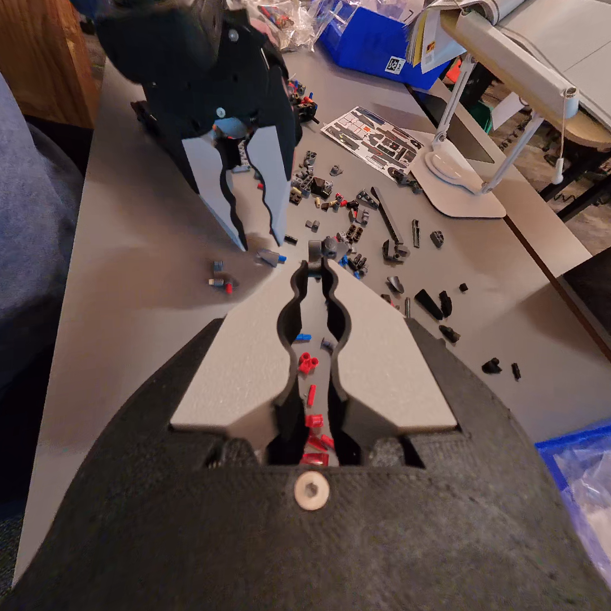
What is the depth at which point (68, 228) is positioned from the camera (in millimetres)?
240

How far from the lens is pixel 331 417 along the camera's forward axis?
9.07 inches

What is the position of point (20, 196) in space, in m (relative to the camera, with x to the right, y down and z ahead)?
(-0.187, -0.072, 0.194)

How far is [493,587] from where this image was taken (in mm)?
41

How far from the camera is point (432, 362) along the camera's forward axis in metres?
0.079

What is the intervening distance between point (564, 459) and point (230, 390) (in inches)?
10.32

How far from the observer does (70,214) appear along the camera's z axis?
248mm

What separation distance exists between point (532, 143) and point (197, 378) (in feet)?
14.503

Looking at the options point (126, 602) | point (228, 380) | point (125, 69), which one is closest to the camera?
point (126, 602)

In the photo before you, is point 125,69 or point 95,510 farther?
point 125,69

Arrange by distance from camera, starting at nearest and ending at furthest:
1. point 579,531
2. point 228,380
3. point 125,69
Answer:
1. point 228,380
2. point 125,69
3. point 579,531

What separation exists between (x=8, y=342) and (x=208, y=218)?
176 millimetres

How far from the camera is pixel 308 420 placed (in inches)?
8.63

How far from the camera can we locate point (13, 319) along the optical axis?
195 millimetres

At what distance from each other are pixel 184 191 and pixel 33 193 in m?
0.123

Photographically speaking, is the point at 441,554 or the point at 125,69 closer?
the point at 441,554

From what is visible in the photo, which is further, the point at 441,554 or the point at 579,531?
the point at 579,531

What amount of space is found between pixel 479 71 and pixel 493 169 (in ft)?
7.360

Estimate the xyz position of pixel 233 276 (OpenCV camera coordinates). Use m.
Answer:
(-0.065, -0.027, 0.268)

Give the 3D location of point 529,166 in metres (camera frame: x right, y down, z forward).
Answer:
(2.225, -1.387, 2.730)

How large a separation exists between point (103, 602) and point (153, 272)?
0.239 meters

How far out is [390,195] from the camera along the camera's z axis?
410 mm

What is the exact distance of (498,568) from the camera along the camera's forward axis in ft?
0.140
